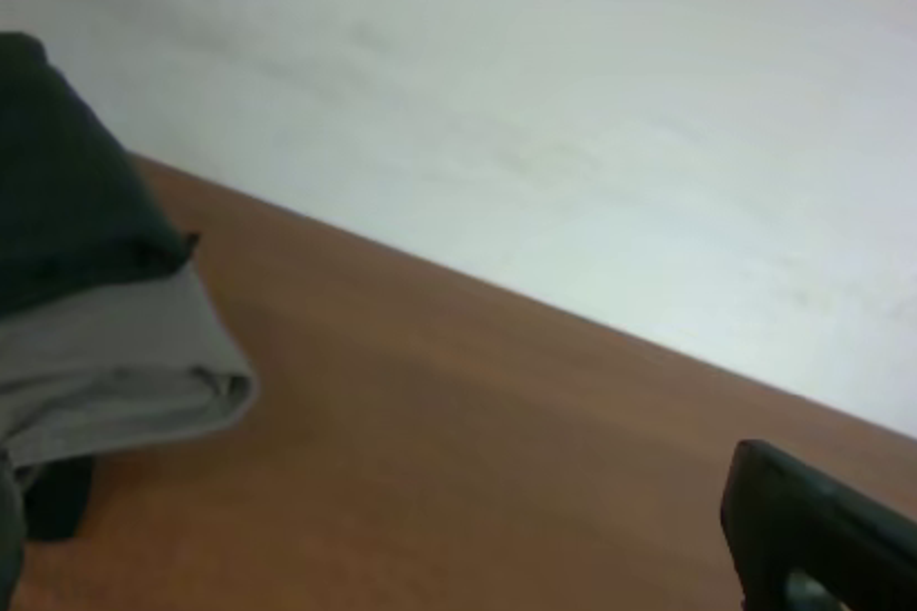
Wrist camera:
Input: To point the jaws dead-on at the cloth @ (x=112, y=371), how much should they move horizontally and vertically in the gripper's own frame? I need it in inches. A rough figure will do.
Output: 5 inches to the left; 5 inches down
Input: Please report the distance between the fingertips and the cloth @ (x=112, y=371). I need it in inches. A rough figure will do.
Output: around 10 inches
